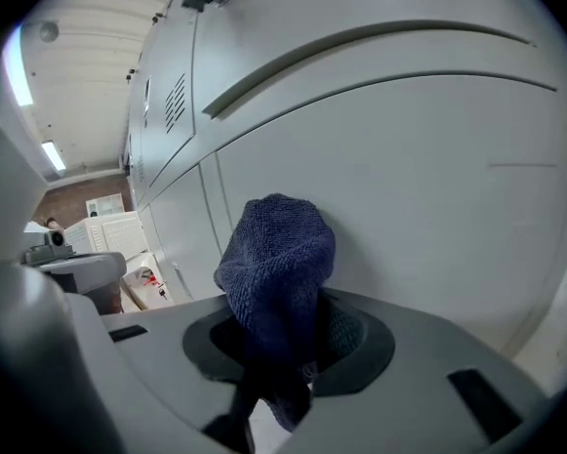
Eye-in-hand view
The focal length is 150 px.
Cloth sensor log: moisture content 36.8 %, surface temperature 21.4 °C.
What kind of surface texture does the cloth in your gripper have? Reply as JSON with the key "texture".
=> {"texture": "fuzzy, like terry towelling"}
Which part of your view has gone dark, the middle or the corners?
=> The corners
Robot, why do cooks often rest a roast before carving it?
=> Resting lets the juices settle back through the meat, so less runs out when it's cut.
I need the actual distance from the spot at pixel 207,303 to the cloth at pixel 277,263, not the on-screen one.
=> 1.9 inches
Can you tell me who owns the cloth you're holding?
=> Can't tell from the photo
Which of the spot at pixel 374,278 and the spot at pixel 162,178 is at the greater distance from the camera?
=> the spot at pixel 162,178
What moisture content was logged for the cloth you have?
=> The cloth's logged moisture content is 36.8 %.
